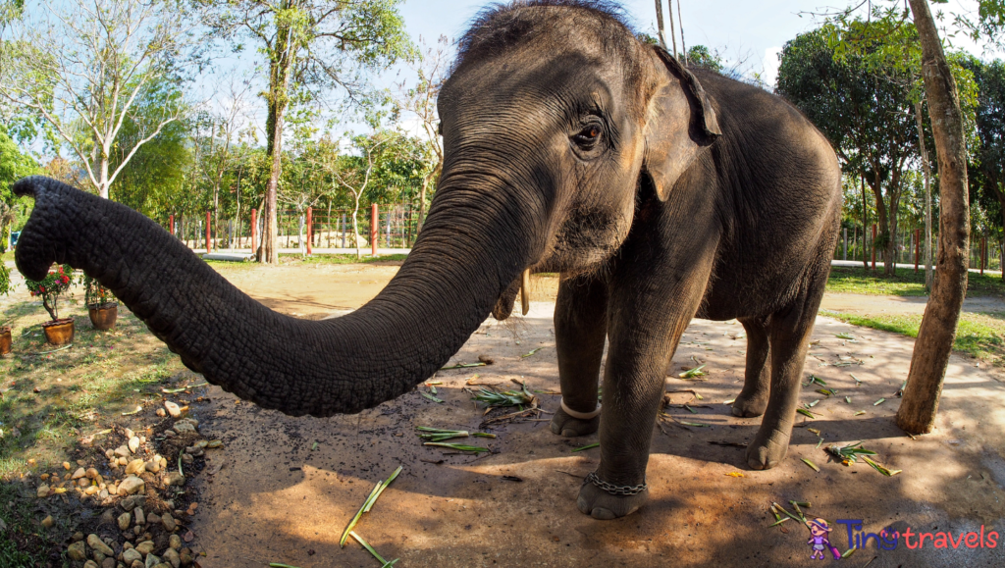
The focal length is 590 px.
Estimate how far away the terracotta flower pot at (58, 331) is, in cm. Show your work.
Endpoints: (42, 327), (74, 327)
Physical size: about 31.5 cm
Size in pixels = 74 - 42 = 32 px
Distance = focal length * physical size / size in pixels = 590 * 31.5 / 32 = 580.8 cm
